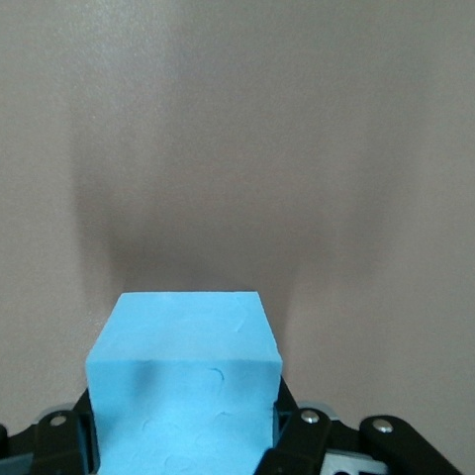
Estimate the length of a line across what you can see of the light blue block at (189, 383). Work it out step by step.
True span ~ 5.8 cm
Edges: (88, 383), (278, 383)
Apparent span = 278 - 88 = 190 px
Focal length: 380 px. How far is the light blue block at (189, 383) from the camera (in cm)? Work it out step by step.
Depth = focal length * true span / apparent span = 380 * 5.8 / 190 = 11.6 cm
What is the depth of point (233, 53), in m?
0.152
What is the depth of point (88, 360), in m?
0.115
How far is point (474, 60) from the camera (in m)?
0.156
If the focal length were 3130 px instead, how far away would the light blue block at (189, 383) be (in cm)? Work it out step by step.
Depth = focal length * true span / apparent span = 3130 * 5.8 / 190 = 95.5 cm
